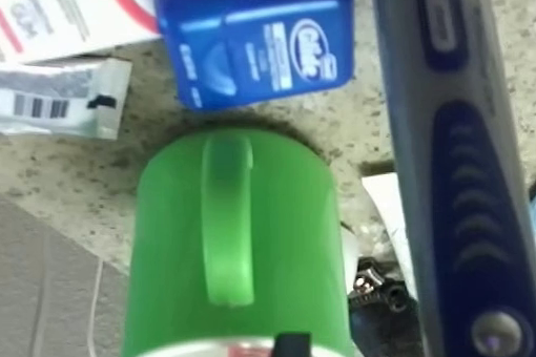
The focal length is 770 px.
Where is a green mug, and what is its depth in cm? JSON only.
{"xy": [232, 240], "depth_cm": 20.9}
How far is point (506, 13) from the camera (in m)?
0.222
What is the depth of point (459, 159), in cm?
14.1
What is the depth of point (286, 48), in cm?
19.9
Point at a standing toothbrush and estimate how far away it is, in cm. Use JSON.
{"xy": [477, 219], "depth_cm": 13.6}
